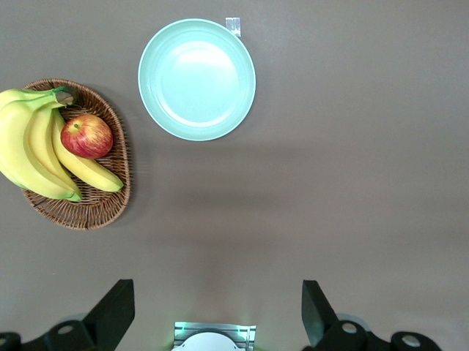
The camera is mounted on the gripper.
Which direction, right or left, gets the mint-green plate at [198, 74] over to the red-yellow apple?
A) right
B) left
B
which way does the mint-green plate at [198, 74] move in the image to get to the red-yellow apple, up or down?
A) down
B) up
A
